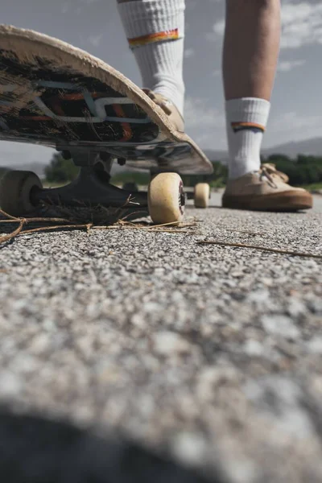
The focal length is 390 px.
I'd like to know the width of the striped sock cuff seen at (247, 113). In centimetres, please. approx. 11.7 centimetres
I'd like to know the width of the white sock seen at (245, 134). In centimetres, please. approx. 10.1 centimetres
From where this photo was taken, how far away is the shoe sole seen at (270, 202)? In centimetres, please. approx. 102.3 centimetres
